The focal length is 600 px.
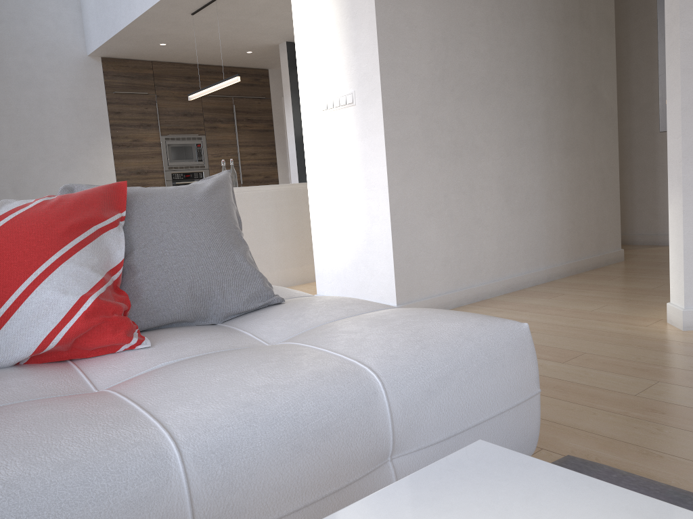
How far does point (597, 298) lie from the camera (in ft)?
11.7

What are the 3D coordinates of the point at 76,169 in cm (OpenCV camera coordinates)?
(-304, -101, 677)

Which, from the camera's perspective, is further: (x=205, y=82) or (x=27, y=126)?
(x=205, y=82)

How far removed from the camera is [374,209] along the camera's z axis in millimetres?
3372

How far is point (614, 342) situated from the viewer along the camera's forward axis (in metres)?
2.63

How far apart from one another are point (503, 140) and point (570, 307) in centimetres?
118

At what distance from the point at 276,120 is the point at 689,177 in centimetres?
644

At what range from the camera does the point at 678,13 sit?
2.59 m

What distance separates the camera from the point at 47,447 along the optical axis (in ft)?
2.85

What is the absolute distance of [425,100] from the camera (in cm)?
342

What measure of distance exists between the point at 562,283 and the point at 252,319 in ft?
10.0

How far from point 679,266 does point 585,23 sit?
96.8 inches

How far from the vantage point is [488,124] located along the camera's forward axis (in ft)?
12.4

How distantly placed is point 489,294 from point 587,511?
11.0ft

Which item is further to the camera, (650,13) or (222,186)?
(650,13)

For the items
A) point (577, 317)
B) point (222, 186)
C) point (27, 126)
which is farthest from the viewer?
point (27, 126)

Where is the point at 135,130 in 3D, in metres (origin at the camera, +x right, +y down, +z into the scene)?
(-2.52, -1.54, 7.16)

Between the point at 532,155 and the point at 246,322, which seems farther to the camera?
the point at 532,155

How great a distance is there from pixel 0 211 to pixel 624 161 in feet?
18.8

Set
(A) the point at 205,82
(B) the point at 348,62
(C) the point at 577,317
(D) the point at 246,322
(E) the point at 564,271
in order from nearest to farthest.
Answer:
1. (D) the point at 246,322
2. (C) the point at 577,317
3. (B) the point at 348,62
4. (E) the point at 564,271
5. (A) the point at 205,82

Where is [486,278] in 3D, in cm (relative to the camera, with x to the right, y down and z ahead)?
(89, 12, 383)

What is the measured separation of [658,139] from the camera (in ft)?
18.3

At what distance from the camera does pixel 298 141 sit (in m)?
7.01
